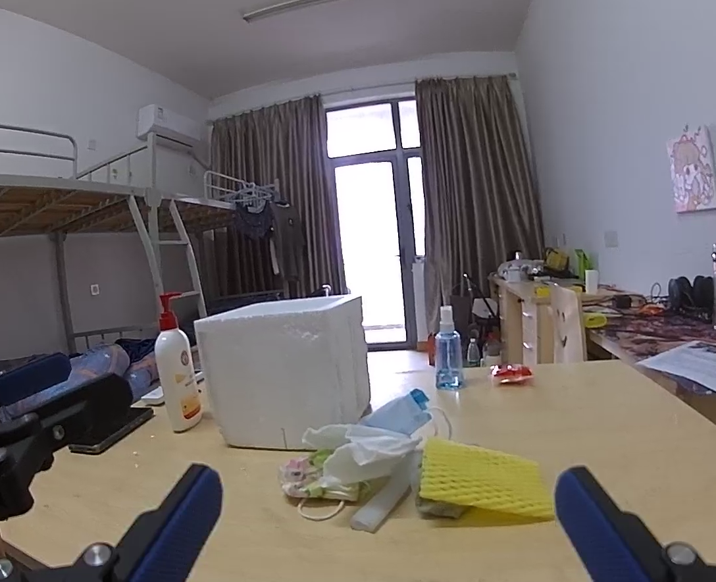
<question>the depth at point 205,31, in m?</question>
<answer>about 2.852 m</answer>
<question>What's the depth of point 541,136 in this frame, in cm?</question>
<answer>about 314.1 cm</answer>
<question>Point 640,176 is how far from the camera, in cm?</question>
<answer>about 149.2 cm</answer>
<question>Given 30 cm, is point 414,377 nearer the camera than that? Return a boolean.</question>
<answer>false</answer>
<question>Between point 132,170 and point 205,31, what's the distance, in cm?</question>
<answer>about 138.2 cm</answer>
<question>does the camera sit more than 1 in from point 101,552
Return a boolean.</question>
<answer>true</answer>
